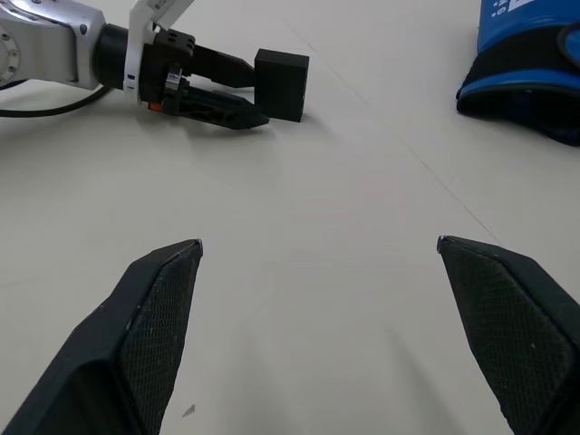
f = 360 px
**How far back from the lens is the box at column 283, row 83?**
That's 11.7 inches.

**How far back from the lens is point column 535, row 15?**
That's 13.5 inches.

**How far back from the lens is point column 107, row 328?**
That's 2.4 inches.

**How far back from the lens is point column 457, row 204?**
That's 11.0 inches.

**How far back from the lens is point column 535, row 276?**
That's 2.8 inches.

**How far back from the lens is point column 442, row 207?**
That's 10.9 inches.

